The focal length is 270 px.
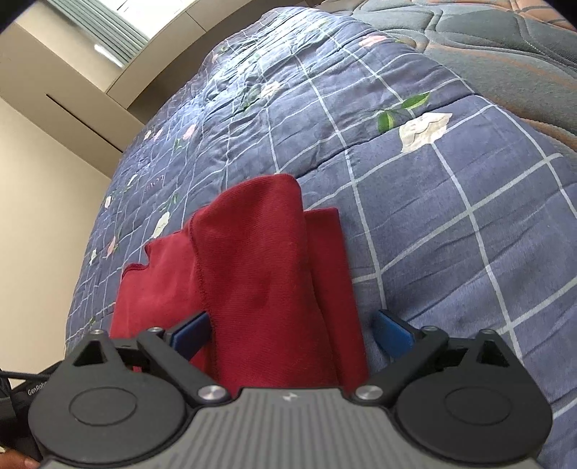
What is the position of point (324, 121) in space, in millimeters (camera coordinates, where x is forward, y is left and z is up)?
(233, -31, 125)

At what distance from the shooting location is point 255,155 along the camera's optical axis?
273 millimetres

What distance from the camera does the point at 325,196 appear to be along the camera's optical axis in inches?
7.67

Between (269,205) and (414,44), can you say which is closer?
(269,205)

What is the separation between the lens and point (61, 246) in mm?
1114

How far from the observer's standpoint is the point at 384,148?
18.2 cm

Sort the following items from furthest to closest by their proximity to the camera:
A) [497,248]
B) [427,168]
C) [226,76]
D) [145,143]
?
[145,143] > [226,76] > [427,168] > [497,248]

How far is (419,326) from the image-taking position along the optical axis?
0.123 meters

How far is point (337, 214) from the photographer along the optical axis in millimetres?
173

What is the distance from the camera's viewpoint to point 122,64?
1253mm

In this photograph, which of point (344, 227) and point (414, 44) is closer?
point (344, 227)

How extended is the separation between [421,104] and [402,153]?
0.200 feet

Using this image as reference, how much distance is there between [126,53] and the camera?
1194 mm

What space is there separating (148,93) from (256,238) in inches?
77.14

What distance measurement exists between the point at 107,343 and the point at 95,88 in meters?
1.776

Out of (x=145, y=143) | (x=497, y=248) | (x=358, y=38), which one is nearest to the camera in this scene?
(x=497, y=248)

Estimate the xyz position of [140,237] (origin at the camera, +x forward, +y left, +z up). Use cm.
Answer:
(39.6, 25.2, 2.4)

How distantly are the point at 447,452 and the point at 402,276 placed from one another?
0.113m

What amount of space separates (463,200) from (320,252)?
92mm

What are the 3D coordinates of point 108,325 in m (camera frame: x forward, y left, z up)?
(0.348, 0.298, -0.120)

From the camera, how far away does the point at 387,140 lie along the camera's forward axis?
0.601 feet

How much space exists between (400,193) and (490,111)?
10.3 centimetres
